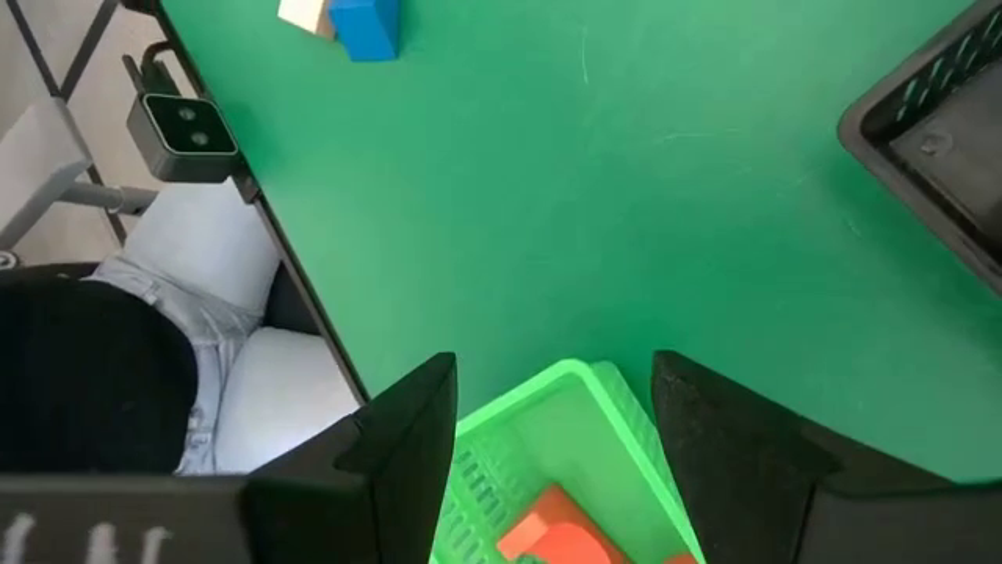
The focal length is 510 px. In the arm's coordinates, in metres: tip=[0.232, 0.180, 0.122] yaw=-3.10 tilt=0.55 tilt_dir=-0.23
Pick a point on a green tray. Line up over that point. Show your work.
Green tray: pixel (533, 455)
Where the gripper would land: (672, 280)
Gap right in the picture: about -0.054 m
Gap up in the picture: about -0.087 m
Picture right, in the arm's axes = (cos(yaw), sin(yaw)) = (cos(-3.10), sin(-3.10)) = (-0.999, -0.042)
Picture up, in the arm's axes = (-sin(yaw), cos(yaw)) = (0.042, -0.999)
Move = gap right * picture right + gap up * picture up = -0.054 * (-0.999, -0.042) + (-0.087) * (0.042, -0.999) = (0.050, 0.089) m
Target = tip + move = (0.232, 0.180) + (0.050, 0.089) = (0.282, 0.269) m
Length of the move = sqrt(0.050^2 + 0.089^2) = 0.102 m
Lined up already (within 0.02 m)? 0.102 >= 0.02, so no
